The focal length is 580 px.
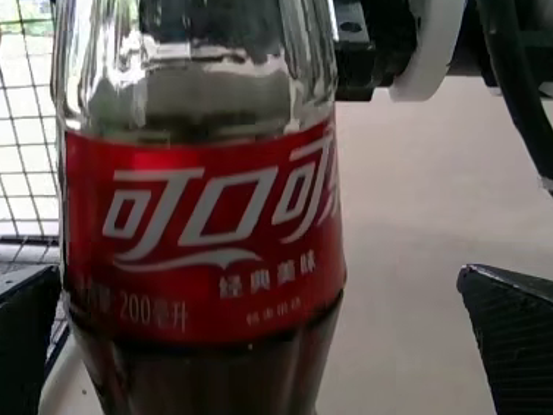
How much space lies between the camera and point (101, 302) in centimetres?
8.6

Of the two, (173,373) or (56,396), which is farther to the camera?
(56,396)

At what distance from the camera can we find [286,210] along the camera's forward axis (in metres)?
0.087

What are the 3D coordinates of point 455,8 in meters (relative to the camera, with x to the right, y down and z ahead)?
(0.047, -0.052, 0.163)

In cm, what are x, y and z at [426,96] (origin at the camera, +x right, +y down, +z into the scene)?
(4.5, -3.4, 18.5)

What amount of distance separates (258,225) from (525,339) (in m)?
0.040

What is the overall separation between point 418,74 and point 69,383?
0.139m

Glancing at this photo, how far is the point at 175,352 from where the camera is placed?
8.5cm

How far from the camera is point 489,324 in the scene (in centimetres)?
9.5

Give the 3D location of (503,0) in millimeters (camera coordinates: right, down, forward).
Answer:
(47, -43, 129)

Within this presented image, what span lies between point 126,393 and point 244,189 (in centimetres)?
3.9

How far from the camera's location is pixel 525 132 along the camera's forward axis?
0.136 metres

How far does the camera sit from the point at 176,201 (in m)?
0.080

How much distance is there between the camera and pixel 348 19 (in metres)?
0.154

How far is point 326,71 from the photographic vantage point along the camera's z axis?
96 millimetres

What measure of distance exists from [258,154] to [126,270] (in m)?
0.025

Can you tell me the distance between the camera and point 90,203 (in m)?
0.083

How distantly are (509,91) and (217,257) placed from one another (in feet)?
0.272
